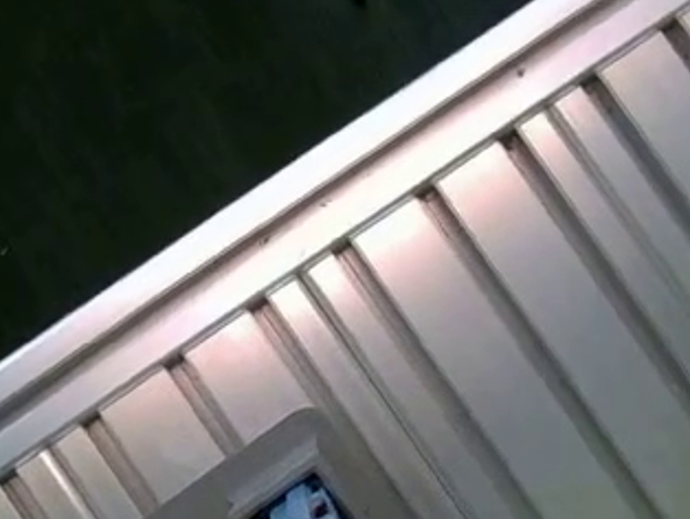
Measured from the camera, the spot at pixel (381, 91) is 1200 mm away.
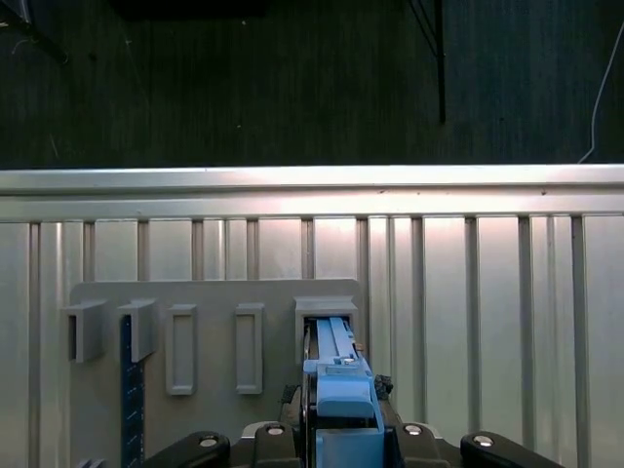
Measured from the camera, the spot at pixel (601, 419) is 279 mm away.
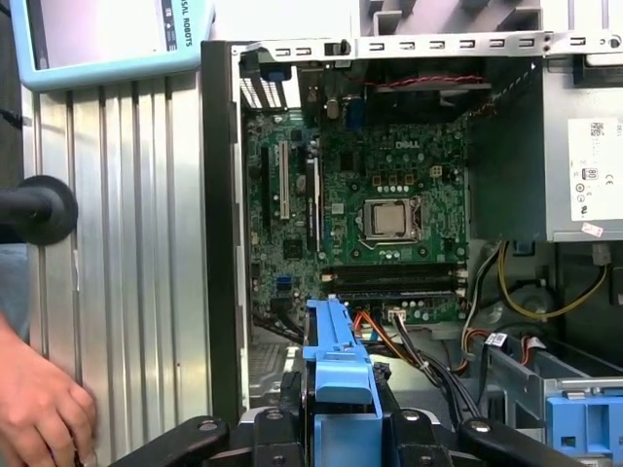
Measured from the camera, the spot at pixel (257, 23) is 449 mm away.
